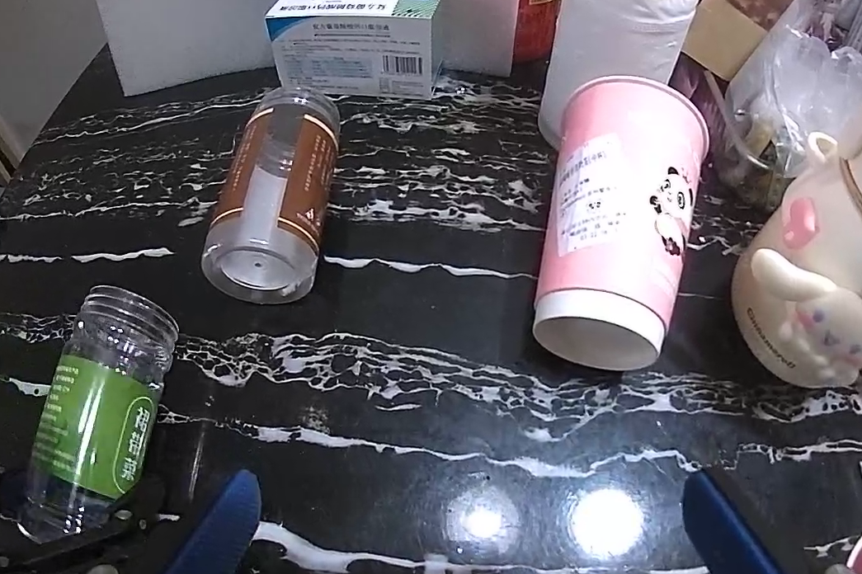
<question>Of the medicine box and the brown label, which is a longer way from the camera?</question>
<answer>the medicine box</answer>
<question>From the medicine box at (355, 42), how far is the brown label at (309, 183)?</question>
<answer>~5.4 inches</answer>
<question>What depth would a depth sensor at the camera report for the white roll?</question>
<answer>~9.1 inches</answer>
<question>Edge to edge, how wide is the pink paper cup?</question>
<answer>~2.7 inches</answer>
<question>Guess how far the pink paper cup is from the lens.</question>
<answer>~8.5 inches</answer>
